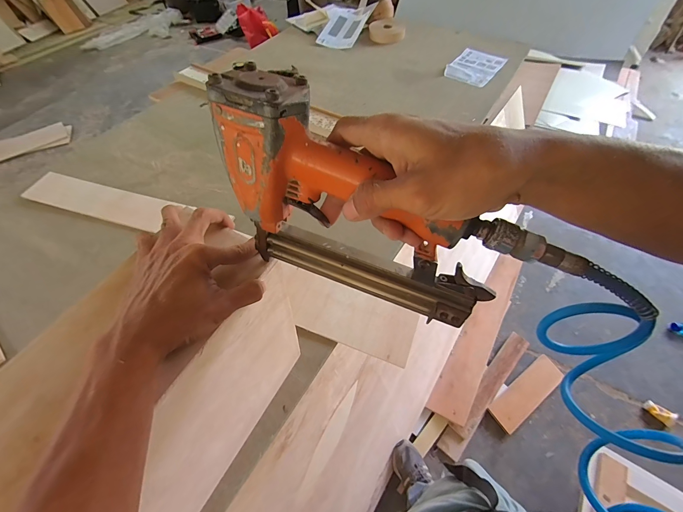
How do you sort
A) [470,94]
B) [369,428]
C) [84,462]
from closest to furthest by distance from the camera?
[84,462] → [369,428] → [470,94]

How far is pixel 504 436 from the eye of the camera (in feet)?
3.97

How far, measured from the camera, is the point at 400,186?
0.607 ft

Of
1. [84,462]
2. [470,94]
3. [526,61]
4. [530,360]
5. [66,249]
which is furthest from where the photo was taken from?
[526,61]

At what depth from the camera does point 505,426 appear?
1219 millimetres

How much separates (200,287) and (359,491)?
1.09m

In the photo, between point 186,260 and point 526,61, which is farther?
point 526,61

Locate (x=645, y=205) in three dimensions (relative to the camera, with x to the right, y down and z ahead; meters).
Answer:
(0.201, -0.033, 0.201)

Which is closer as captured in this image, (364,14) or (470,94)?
(470,94)

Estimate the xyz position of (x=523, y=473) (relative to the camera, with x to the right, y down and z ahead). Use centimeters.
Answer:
(69.7, 83.1, 116.4)

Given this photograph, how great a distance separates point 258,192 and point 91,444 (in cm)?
20.2

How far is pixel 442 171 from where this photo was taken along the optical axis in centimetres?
17.4

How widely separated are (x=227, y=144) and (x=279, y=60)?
1.54 metres

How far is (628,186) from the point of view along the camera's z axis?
192 millimetres

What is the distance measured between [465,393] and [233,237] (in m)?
1.27

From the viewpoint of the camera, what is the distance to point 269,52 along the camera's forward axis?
148.8 centimetres

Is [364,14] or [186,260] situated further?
[364,14]

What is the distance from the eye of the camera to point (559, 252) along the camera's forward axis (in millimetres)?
209

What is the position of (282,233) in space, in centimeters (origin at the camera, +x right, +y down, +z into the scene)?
(-5.6, -2.1, 29.1)

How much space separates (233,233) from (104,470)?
0.23m

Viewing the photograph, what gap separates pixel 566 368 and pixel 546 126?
1.83 meters

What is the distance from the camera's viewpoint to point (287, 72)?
132.3 cm

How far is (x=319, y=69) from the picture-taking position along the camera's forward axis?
1.40 m
